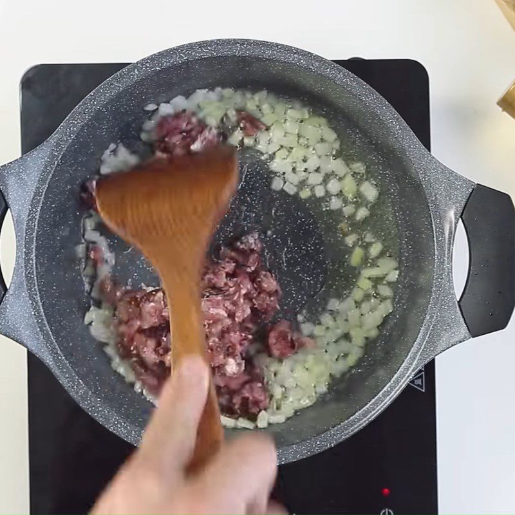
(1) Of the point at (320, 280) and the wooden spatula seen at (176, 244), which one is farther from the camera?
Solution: The point at (320, 280)
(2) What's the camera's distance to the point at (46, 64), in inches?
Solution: 28.1 inches
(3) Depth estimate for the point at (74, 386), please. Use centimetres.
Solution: 65.3 centimetres
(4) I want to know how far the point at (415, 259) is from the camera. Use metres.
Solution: 0.729 metres
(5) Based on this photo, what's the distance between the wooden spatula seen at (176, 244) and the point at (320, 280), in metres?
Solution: 0.141 metres
